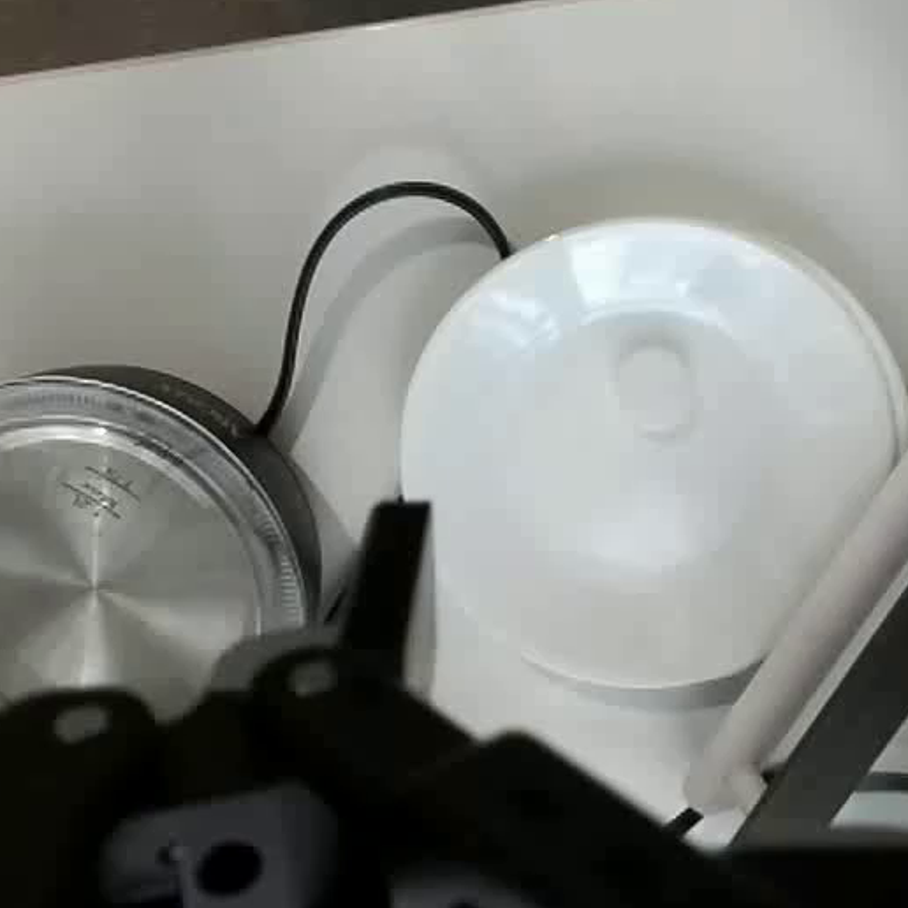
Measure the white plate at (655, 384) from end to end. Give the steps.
Real size ≈ 17.3 cm
Opposite edges: (500, 636), (769, 243)
Size in the image = √((769 - 500)² + (636 - 243)²) = 476 px
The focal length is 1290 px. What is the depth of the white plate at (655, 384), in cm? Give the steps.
Depth = focal length × real size / size in the image = 1290 × 17.3 / 476 = 46.9 cm
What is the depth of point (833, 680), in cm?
46.6
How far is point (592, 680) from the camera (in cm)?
47.7
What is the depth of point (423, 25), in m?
0.43
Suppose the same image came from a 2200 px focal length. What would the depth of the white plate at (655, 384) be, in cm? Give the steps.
Depth = focal length × real size / size in the image = 2200 × 17.3 / 476 = 80.0 cm
